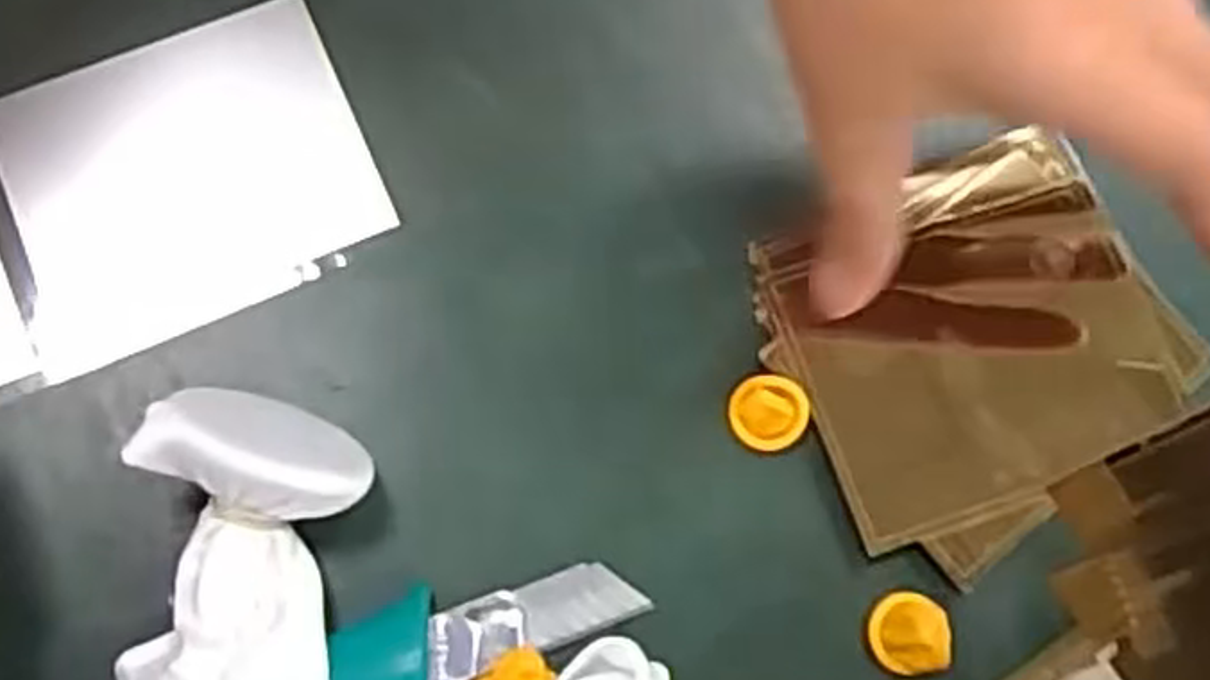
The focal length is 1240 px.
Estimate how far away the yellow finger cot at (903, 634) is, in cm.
32.1
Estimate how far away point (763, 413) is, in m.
0.333
